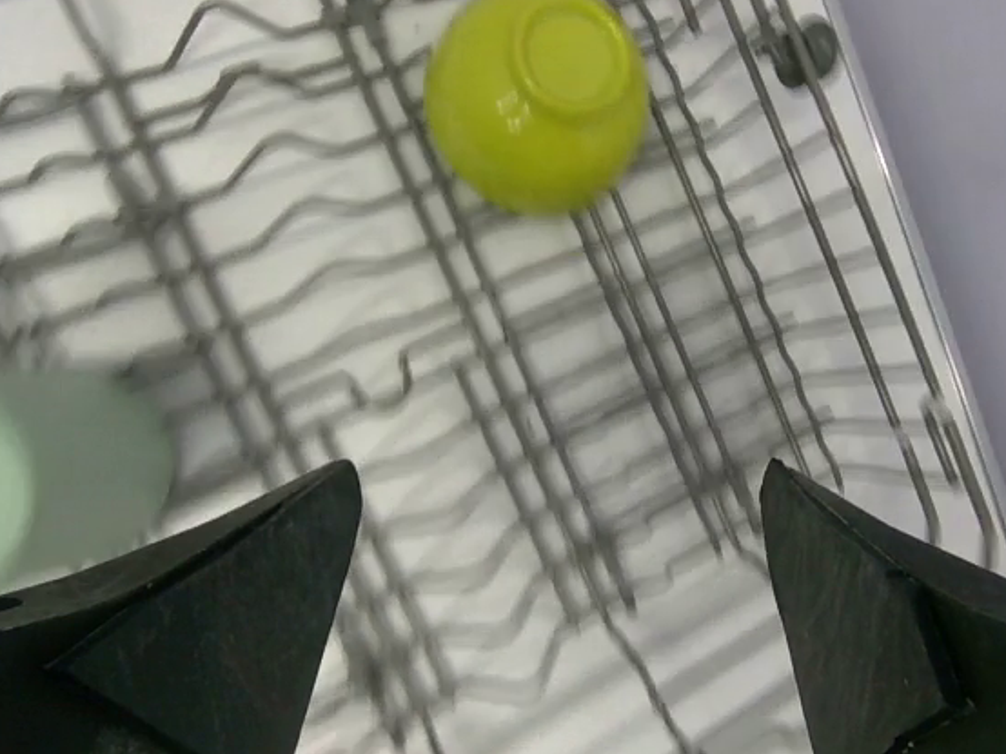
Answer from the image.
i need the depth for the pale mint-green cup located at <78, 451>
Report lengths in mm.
The camera is 227 millimetres from the pale mint-green cup located at <78, 451>.

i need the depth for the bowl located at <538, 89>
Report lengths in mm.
The camera is 289 millimetres from the bowl located at <538, 89>.

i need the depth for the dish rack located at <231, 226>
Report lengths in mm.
The camera is 316 millimetres from the dish rack located at <231, 226>.

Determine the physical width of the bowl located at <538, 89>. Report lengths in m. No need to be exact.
Something like 0.10 metres.

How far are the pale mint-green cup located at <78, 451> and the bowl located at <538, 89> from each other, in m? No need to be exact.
approx 0.21 metres

